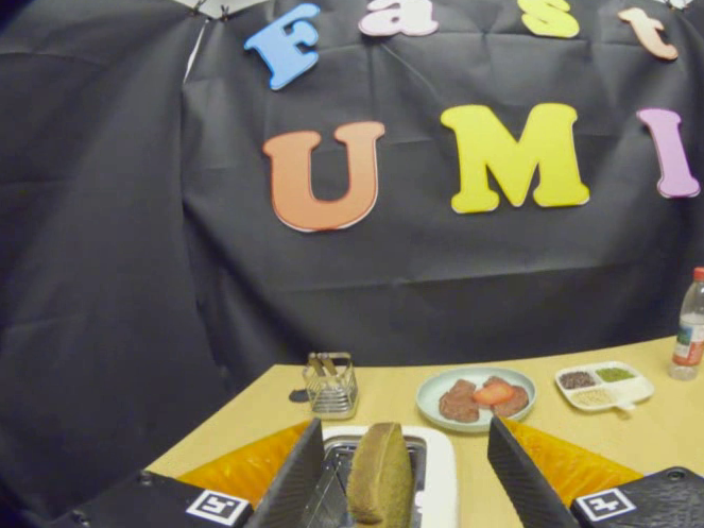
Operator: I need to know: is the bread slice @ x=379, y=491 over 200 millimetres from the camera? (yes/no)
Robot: no
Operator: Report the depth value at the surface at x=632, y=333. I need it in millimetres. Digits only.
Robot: 672
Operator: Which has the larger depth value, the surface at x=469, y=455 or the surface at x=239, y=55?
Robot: surface at x=239, y=55
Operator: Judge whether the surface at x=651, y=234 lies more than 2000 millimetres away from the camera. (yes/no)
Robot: no
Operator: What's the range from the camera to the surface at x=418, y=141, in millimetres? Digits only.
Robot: 788
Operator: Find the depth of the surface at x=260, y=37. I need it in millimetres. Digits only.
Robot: 837
